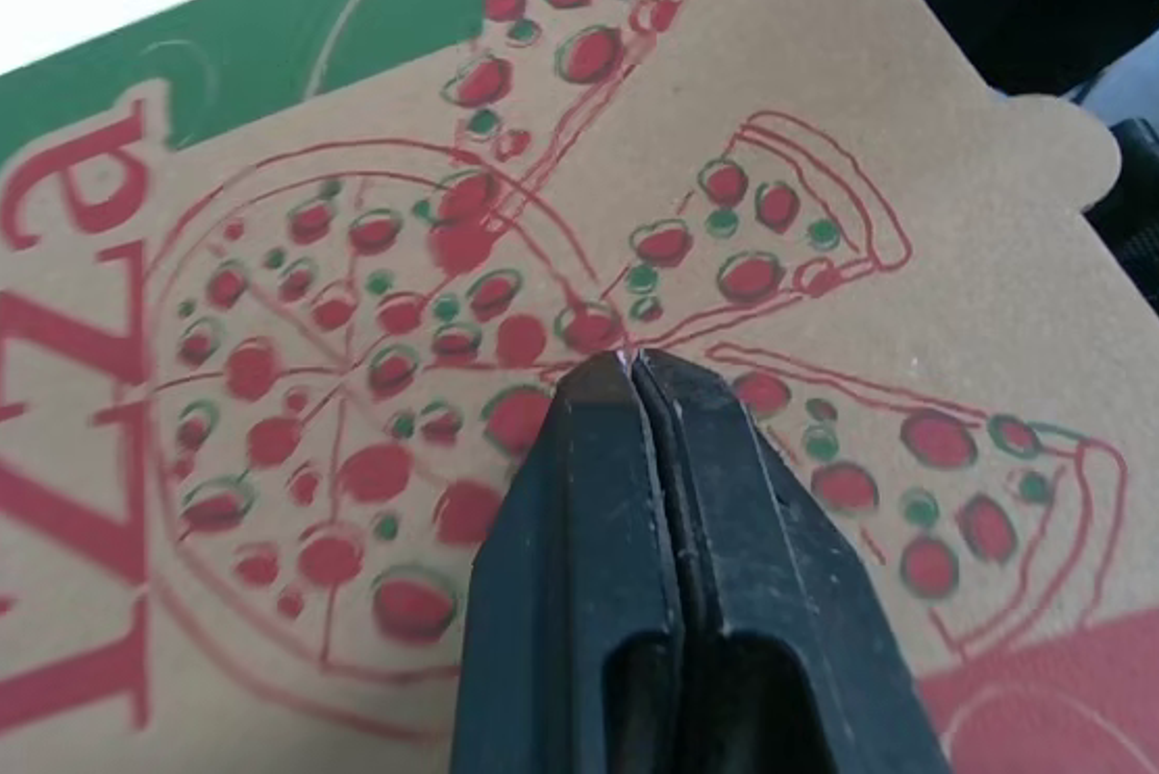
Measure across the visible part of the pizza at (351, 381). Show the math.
Physical size ≈ 7.9 cm
Opposite edges: (225, 662), (454, 154)
Apparent size = √((454 - 225)² + (662 - 154)²) = 557 px
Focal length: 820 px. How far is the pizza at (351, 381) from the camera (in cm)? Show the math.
Distance = focal length · physical size / apparent size = 820 · 7.9 / 557 = 11.6 cm
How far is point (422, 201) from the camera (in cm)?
13.0
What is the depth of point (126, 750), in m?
0.100
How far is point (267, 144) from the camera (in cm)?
14.4
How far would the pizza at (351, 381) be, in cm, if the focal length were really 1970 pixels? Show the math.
Distance = focal length · physical size / apparent size = 1970 · 7.9 / 557 = 27.9 cm
